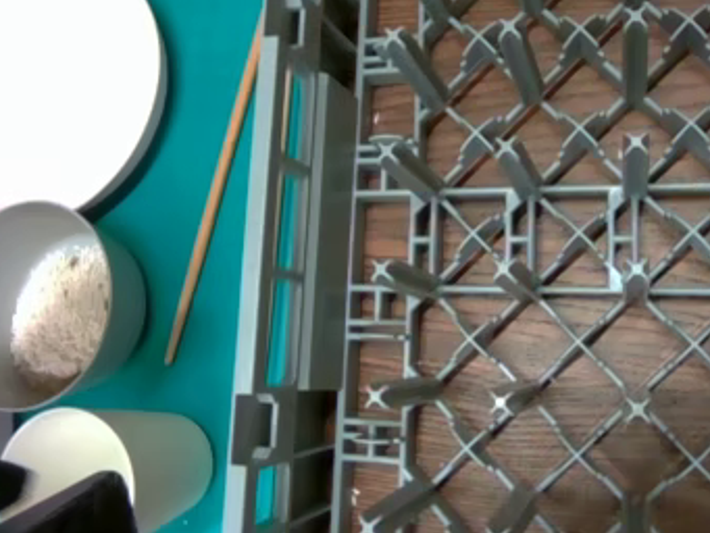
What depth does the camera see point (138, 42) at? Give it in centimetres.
46.2 centimetres.
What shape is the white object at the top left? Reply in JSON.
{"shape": "round"}
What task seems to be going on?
The robot or gripper seems to be handling dishes beside a grey rack, perhaps to load them into it.
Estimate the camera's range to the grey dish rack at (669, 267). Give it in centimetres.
31.8 centimetres.
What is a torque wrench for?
It tightens a bolt or nut to a set torque.
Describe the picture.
A grey plastic rack with upright prongs sits on a wood-grain surface, next to a teal surface holding a round white object, two cups and a thin wooden stick.
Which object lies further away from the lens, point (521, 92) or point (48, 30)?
Point (48, 30).
